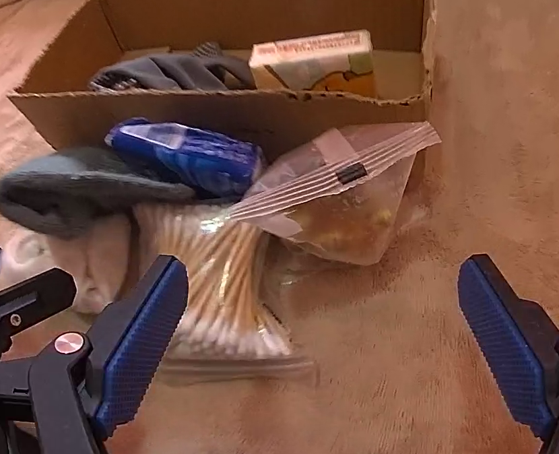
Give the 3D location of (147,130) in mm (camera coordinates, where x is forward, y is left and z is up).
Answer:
(174, 59, 41)

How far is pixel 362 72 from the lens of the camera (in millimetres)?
196

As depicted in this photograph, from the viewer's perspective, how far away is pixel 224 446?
171mm

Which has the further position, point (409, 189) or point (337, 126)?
point (409, 189)

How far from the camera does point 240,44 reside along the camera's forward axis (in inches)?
11.10

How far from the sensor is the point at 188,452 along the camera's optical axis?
174mm

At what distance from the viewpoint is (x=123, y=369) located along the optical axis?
0.080 m

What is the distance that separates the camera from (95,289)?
0.650 feet

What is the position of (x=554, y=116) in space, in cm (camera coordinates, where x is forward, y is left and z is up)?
(19.7, -16.0, 5.9)

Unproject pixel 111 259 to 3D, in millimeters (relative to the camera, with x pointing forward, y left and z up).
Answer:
(205, 87, -20)

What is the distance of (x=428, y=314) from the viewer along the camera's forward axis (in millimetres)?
171

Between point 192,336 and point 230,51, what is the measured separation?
8.35 inches

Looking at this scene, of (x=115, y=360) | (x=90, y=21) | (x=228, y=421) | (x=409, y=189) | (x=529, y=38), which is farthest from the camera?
(x=90, y=21)

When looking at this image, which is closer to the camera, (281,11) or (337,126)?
(337,126)

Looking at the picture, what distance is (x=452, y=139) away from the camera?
21.0 centimetres

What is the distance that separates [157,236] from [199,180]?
3.6cm

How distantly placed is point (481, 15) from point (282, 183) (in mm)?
236

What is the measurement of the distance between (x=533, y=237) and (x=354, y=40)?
13.2 cm

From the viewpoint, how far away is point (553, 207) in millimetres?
173

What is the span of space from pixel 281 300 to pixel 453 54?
0.194 metres

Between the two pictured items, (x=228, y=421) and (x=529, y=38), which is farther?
(x=529, y=38)

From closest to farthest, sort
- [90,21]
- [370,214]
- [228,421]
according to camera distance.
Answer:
[370,214]
[228,421]
[90,21]

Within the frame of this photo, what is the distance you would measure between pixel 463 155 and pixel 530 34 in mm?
134
